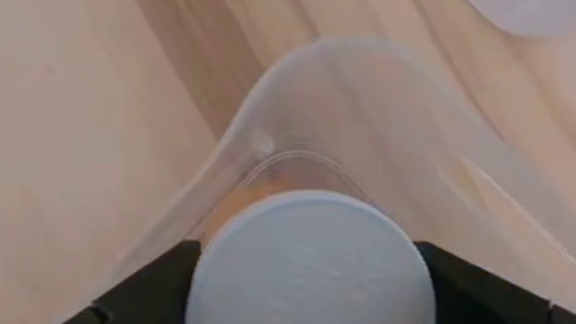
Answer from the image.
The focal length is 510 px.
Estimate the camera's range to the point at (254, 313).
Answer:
Around 83 millimeters.
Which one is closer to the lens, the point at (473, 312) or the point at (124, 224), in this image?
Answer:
The point at (473, 312).
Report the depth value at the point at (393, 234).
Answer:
Around 86 millimeters.
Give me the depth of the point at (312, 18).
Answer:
Around 186 millimeters.
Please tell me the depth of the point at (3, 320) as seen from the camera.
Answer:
Around 165 millimeters.
